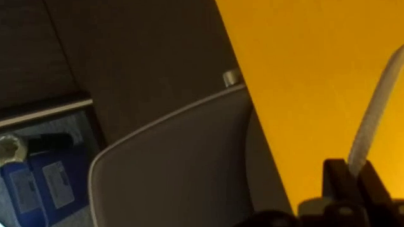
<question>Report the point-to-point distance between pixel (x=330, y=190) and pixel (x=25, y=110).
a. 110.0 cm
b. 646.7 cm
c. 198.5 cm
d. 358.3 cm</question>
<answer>c</answer>
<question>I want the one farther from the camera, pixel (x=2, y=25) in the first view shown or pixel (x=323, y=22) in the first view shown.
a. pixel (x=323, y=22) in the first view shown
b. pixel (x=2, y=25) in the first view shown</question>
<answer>b</answer>
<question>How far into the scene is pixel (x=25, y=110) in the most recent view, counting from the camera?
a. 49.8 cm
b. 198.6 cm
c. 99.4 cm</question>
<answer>b</answer>
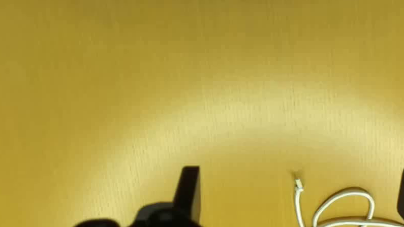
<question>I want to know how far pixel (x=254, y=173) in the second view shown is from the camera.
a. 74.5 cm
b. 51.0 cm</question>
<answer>b</answer>
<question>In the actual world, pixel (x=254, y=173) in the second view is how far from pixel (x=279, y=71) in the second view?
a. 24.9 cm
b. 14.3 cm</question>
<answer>b</answer>
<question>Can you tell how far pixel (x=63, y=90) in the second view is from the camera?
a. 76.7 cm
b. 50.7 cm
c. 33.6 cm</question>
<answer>b</answer>
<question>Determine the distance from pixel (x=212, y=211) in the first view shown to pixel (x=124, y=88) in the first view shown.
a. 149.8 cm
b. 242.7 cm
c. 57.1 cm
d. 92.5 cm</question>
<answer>a</answer>
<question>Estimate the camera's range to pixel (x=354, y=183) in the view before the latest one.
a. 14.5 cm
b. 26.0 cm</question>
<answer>a</answer>
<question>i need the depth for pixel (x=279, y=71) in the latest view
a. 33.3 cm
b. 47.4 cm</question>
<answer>b</answer>
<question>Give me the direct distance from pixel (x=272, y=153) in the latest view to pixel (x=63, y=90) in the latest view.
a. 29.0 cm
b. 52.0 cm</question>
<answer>a</answer>
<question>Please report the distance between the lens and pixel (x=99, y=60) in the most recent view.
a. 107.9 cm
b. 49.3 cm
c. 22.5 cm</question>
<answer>b</answer>
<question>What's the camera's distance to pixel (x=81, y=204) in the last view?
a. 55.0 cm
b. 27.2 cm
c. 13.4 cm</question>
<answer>a</answer>
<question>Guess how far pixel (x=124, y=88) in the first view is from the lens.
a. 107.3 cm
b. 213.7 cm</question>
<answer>b</answer>
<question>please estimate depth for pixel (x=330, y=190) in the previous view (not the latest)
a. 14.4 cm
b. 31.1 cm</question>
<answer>a</answer>
